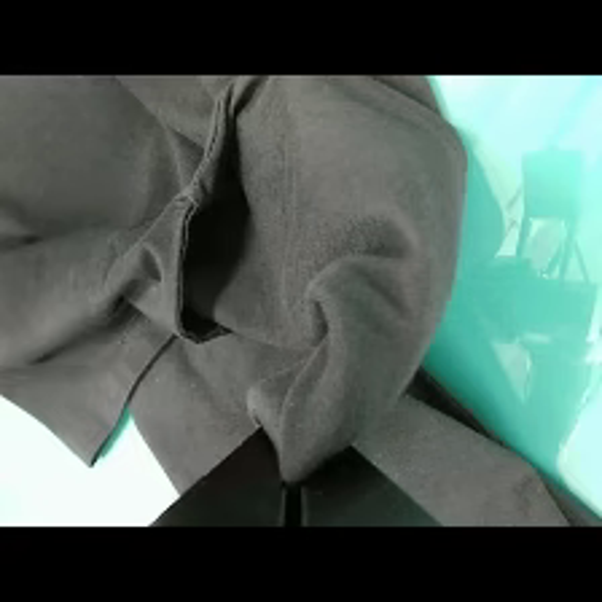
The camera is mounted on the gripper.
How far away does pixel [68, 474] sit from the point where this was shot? 0.383 m, roughly.
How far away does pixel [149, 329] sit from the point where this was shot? 0.335 m, roughly.
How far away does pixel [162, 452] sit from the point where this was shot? 0.339 m, roughly.
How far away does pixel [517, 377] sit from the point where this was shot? 0.260 m, roughly.
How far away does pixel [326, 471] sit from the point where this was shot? 0.129 m, roughly.
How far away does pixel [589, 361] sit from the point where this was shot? 0.247 m, roughly.
